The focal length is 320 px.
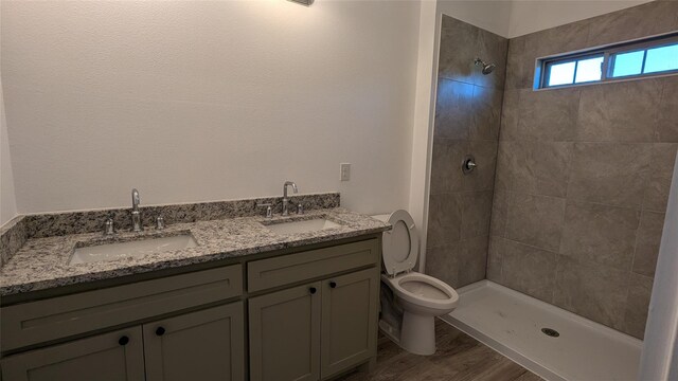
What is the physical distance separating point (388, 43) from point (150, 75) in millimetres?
1542

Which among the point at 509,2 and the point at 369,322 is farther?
the point at 509,2

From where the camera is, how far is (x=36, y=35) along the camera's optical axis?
1.29 meters

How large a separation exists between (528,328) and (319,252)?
1.89m

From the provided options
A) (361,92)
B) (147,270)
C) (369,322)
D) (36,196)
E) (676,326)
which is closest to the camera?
(676,326)

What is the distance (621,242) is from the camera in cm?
223

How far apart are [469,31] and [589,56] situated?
910 mm

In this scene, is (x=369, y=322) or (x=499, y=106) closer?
(x=369, y=322)

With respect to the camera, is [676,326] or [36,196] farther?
[36,196]

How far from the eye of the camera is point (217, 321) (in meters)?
1.31

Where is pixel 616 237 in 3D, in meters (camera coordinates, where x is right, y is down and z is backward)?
(1.98, 0.34, -2.26)

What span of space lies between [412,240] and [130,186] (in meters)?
1.78

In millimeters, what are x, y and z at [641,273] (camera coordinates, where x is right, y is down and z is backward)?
(2057, 565, -2146)

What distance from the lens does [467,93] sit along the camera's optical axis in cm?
254

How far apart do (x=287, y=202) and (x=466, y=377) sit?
4.97 feet

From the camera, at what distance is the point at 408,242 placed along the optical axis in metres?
2.33

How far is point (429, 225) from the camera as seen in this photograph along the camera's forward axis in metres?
2.50

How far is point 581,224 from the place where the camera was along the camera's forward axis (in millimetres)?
2434

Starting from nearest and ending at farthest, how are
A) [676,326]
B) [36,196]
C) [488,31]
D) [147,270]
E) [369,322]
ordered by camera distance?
[676,326], [147,270], [36,196], [369,322], [488,31]

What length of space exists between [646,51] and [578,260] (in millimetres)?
1534

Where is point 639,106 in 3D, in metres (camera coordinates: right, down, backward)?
(2.01, -0.56, -2.12)

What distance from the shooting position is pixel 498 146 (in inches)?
114

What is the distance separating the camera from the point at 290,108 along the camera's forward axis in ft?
6.30
